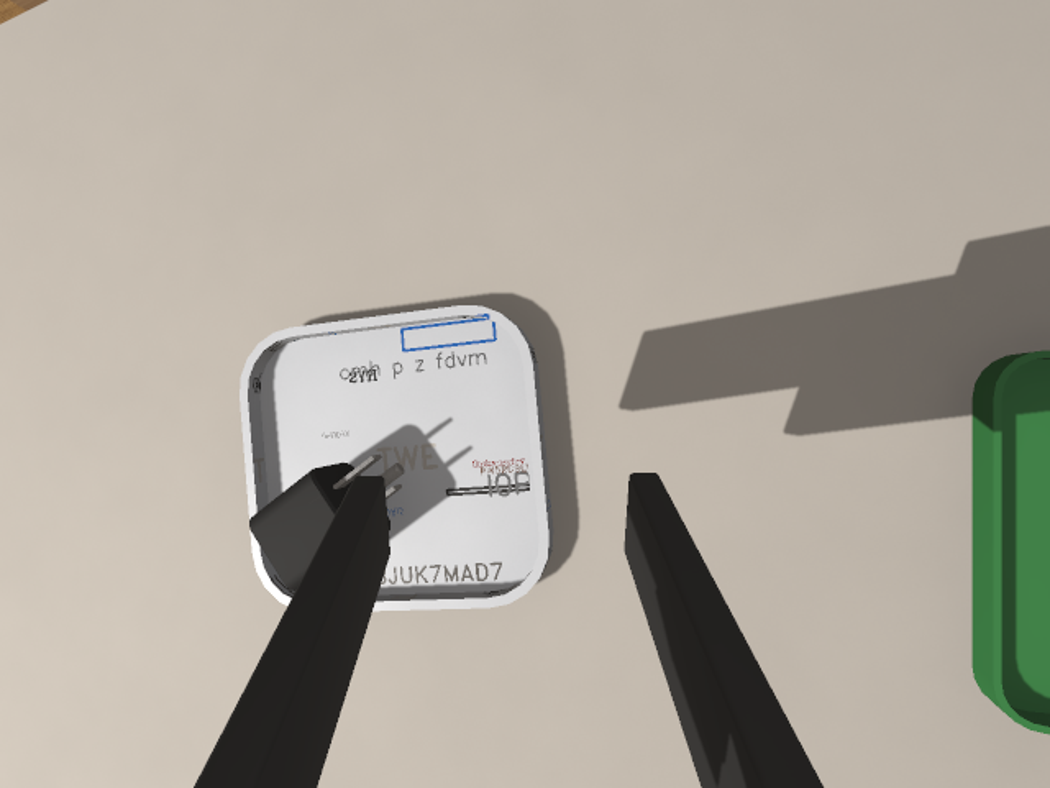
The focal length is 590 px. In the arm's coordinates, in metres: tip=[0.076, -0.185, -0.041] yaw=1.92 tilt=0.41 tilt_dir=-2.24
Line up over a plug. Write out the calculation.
Plug: at (309, 516)
Going straight down, the gripper lands at: (542, 484)
Gap right in the picture: about -0.076 m
Gap up in the picture: about -0.009 m
Picture right, in the arm's axes = (cos(yaw), sin(yaw)) = (cos(1.92), sin(1.92)) = (-0.342, 0.940)
Picture up, in the arm's axes = (-sin(yaw), cos(yaw)) = (-0.940, -0.342)
Move = gap right * picture right + gap up * picture up = -0.076 * (-0.342, 0.940) + (-0.009) * (-0.940, -0.342) = (0.034, -0.068) m
Goal = tip + move = (0.076, -0.185) + (0.034, -0.068) = (0.110, -0.253) m
Distance to move = sqrt(0.034^2 + (-0.068)^2) = 0.076 m
Lined up already (within 0.02 m)? 0.076 >= 0.02, so no
